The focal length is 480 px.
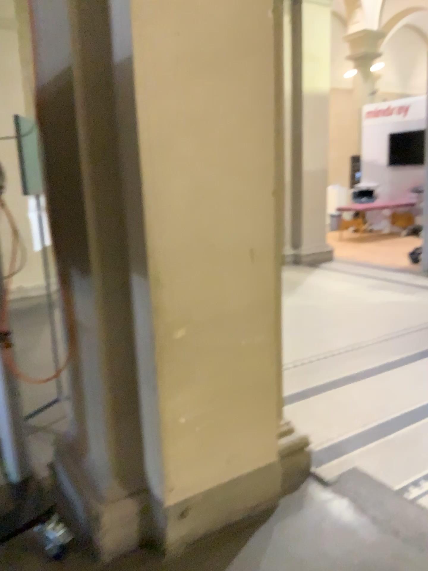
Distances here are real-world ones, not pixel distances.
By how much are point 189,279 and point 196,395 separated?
1.52 ft

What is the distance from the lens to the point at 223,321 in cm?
190

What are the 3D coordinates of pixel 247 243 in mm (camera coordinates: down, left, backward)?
(-142, -136, -1902)

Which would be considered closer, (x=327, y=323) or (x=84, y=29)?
(x=84, y=29)

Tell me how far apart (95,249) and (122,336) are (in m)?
0.36

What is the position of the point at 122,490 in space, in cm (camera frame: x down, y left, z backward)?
(87, 37, -200)

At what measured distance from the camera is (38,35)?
1.90m

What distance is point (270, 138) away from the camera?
1.86 m

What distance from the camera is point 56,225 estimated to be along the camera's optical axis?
214cm

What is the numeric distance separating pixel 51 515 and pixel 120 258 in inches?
45.0

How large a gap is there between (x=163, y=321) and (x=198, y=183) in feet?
1.71

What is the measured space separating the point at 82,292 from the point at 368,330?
3188 millimetres

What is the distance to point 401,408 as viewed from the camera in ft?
9.71

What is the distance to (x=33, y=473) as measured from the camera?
2.10 m

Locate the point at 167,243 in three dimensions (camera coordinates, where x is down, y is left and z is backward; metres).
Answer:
(-0.13, 0.16, -1.72)

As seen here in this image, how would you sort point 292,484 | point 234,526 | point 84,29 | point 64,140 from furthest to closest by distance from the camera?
1. point 292,484
2. point 234,526
3. point 64,140
4. point 84,29

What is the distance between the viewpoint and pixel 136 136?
1615 millimetres

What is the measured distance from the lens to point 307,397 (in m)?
3.16

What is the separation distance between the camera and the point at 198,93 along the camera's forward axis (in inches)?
66.5

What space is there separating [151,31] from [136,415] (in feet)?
4.69

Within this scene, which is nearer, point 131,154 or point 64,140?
point 131,154

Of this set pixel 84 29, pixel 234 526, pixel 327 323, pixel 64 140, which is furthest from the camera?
pixel 327 323

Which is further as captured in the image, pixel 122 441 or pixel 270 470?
pixel 270 470
